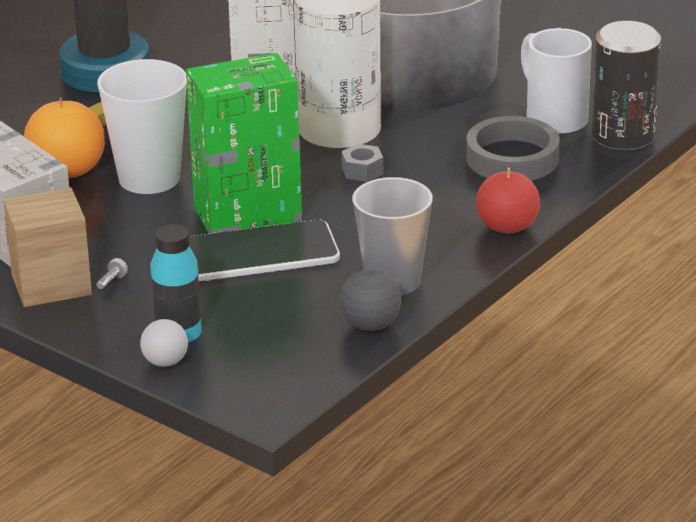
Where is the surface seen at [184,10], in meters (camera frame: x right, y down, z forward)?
(-0.191, -0.292, 2.725)

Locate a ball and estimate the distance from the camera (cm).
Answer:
(370, 300), 212.5 cm

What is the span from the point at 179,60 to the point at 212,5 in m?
0.139

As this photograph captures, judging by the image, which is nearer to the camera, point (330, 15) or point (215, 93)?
point (215, 93)

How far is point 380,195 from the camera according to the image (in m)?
2.216

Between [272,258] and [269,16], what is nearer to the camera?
[272,258]

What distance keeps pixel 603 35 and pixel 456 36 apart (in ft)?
0.559

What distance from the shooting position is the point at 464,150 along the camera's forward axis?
8.005ft

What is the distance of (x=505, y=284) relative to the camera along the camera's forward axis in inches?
88.73

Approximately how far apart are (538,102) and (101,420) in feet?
4.075

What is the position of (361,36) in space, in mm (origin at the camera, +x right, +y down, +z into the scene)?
(14, -229, 2386)

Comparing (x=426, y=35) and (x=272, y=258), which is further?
(x=426, y=35)

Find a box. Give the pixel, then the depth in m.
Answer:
(244, 143), 2.257 m

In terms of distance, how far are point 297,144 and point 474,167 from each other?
0.712ft

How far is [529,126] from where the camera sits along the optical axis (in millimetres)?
2440

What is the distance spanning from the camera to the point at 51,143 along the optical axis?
235.6 centimetres

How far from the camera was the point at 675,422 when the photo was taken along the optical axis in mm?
3459

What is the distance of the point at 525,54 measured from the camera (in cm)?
251.0

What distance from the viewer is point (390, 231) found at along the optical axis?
7.087 ft
